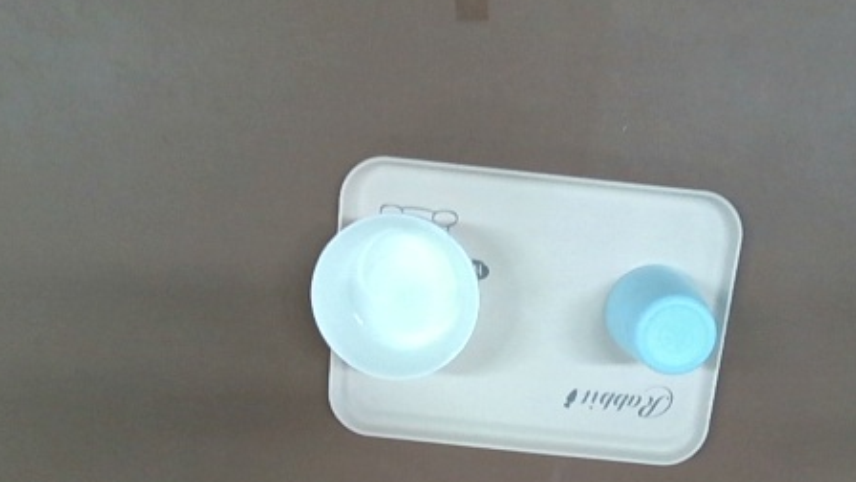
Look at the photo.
(1) Judging by the image, how wide do you think the white bowl is?
A. 12 cm
B. 25 cm
C. 6 cm
D. 50 cm
Solution: A
(2) distance the light blue cup at pixel (660, 318) and the white bowl at pixel (396, 291)
A. 10 cm
B. 20 cm
C. 39 cm
D. 5 cm
Solution: B
(3) I need to know which is nearer the camera, the cream tray or the light blue cup.
A. the cream tray
B. the light blue cup
Solution: B
